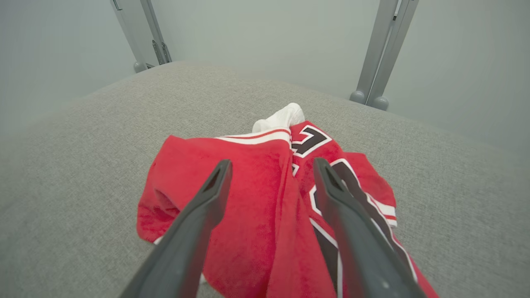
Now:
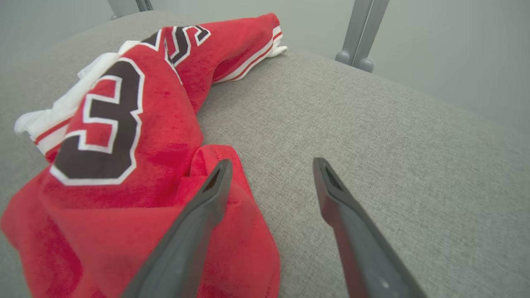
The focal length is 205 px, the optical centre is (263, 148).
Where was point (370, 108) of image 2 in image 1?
[420, 155]
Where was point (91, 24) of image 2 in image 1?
[114, 72]
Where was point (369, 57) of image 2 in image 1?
[383, 96]
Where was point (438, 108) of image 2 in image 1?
[479, 150]
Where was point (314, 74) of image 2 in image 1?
[355, 122]
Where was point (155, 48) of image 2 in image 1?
moved
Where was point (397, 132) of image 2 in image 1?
[453, 179]
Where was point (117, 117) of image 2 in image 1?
hidden
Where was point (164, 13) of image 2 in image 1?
[195, 64]
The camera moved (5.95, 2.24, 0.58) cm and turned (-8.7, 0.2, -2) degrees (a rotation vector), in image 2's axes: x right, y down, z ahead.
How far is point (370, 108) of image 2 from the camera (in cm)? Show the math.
Same point in image 1: (420, 155)
Lens distortion: small
Corrected for the turn = (420, 155) rotated by (8.7, -0.2, 2) degrees = (420, 129)
Parallax in x = 420 - 370 = 50 px
Pixels from centre = 420 - 263 = 157 px
Depth = (focal length * move right - pixels from centre * move ahead) / parallax = (205 * 5.95 - 157 * 0.58) / 50 = (1219.75 - 91.06) / 50 = 1128.69 / 50 = 22.6 cm
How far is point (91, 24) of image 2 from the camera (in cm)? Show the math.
Same point in image 1: (114, 72)
Lens distortion: too large to triangulate
Estimated depth ~ 70.1 cm
